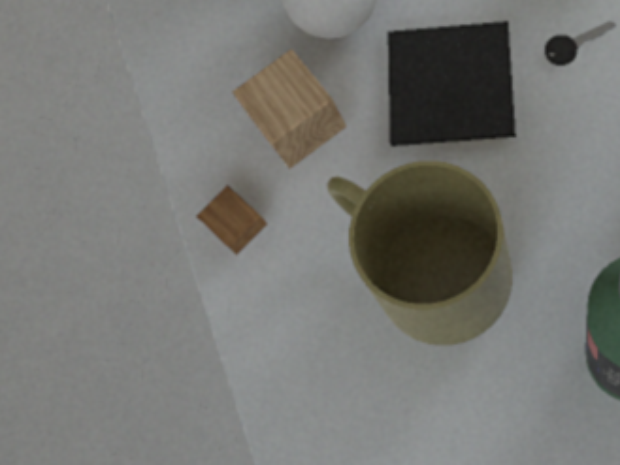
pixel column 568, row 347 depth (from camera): 66.9 cm
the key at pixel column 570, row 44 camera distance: 72.6 cm
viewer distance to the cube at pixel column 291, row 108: 70.8 cm
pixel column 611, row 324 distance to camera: 53.0 cm
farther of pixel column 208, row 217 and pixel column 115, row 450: Pixel column 115, row 450
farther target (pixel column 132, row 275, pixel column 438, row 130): Pixel column 132, row 275
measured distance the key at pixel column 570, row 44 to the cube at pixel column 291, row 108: 19.7 cm
